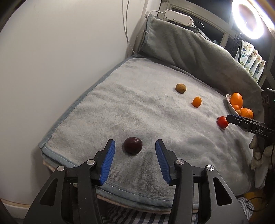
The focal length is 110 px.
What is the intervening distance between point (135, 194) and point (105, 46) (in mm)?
284

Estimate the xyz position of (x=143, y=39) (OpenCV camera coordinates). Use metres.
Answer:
(0.029, -0.283, 0.321)

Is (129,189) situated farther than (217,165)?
No

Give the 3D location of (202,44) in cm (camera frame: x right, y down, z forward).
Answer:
(26.0, -27.4, 28.2)

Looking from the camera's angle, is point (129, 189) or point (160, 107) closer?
point (129, 189)

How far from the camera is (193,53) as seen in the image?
0.32 meters

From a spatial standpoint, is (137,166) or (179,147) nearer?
(137,166)

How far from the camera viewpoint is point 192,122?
19.6cm

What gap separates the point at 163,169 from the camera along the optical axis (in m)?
0.07

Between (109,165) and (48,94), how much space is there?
12.9cm

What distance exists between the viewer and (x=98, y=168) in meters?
0.07

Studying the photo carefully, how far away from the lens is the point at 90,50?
0.16 m

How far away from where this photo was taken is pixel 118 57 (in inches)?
12.04

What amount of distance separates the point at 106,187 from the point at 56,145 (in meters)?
0.09

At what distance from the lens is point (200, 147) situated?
0.503 ft

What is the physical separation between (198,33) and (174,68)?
0.20m

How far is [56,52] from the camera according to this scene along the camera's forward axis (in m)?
0.09
